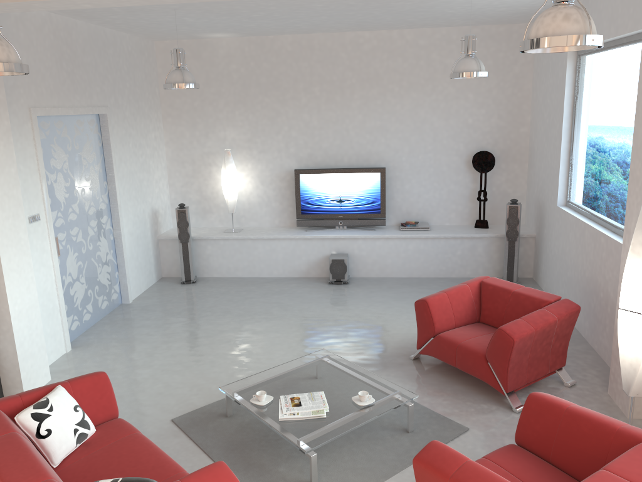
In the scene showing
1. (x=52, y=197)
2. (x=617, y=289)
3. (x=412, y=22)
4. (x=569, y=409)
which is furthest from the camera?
(x=412, y=22)

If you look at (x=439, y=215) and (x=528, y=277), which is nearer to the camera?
(x=528, y=277)

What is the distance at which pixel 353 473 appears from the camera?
384 cm

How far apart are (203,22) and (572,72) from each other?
4397 mm

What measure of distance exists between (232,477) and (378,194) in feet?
19.3

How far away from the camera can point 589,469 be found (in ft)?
10.2

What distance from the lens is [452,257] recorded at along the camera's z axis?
8001mm

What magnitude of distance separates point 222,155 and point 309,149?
1.36 metres

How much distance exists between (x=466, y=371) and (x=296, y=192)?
4.31 metres

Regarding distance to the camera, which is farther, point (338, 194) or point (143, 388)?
point (338, 194)

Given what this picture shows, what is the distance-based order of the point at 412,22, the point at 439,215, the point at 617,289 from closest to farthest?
1. the point at 617,289
2. the point at 412,22
3. the point at 439,215

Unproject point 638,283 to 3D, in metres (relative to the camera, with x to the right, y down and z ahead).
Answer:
(2.12, 0.29, 3.71)

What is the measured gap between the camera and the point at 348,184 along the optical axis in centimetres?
828

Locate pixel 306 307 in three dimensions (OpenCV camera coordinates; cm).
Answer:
(-19, 85, 705)

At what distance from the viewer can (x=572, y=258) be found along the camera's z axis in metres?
6.27

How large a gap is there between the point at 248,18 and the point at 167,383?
4190mm

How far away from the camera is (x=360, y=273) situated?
8208mm

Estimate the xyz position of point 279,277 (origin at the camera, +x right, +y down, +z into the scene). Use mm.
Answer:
(-616, 550, 8334)

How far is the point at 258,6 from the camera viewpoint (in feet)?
19.0

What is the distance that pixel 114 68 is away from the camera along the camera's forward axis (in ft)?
23.2

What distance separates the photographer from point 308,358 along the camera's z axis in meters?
4.96

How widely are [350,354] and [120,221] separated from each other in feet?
11.6

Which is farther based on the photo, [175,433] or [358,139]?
[358,139]
